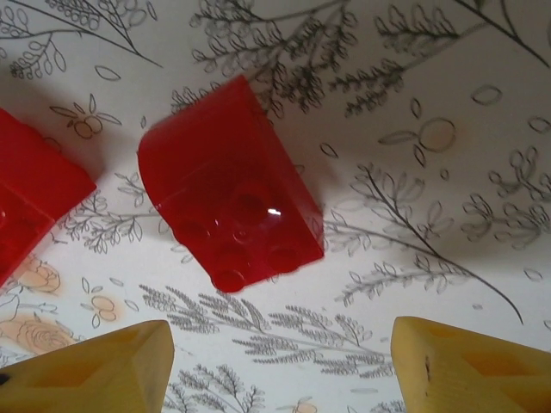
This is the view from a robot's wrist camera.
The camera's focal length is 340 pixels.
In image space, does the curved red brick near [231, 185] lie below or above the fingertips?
above
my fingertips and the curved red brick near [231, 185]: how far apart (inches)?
1.8
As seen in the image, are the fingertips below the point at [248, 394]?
no
